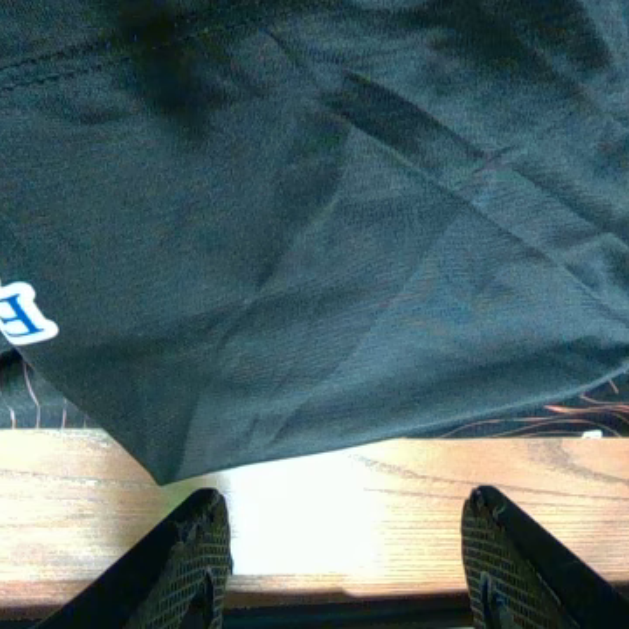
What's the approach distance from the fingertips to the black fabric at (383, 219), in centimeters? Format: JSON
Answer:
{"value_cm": 6.9}
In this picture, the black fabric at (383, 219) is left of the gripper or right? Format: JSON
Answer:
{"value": "right"}
